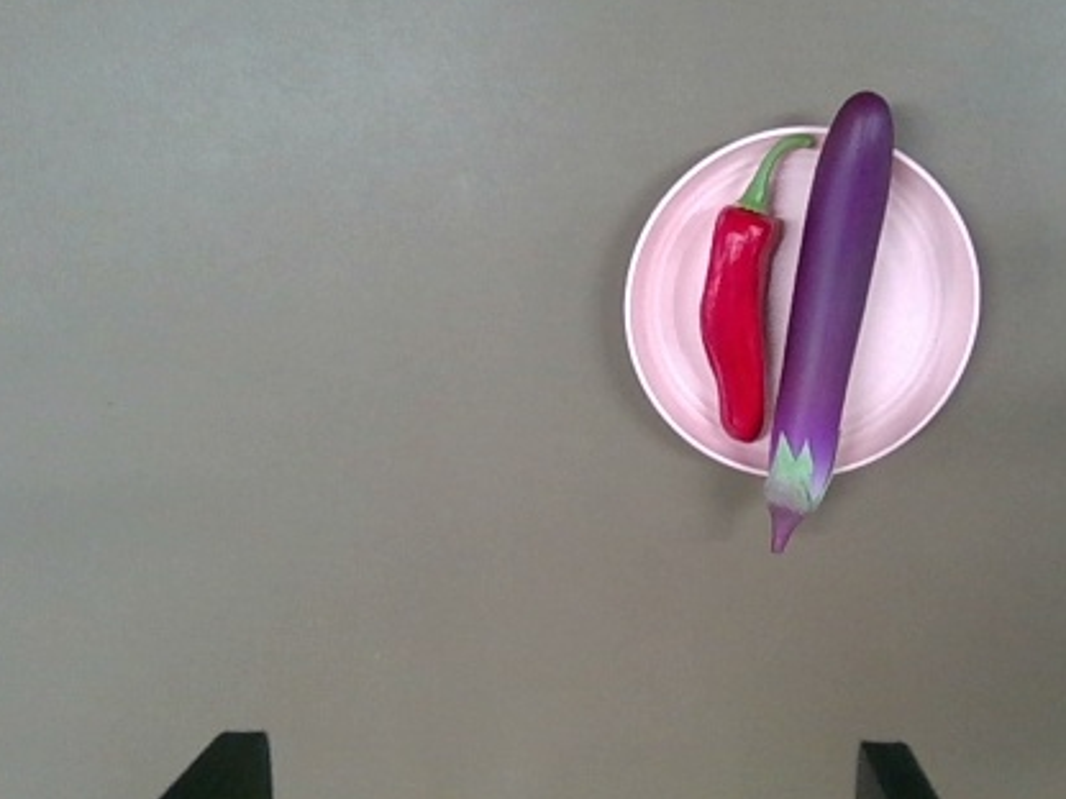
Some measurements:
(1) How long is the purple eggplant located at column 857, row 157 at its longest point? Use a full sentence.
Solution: The longest side of the purple eggplant located at column 857, row 157 is approximately 0.259 m.
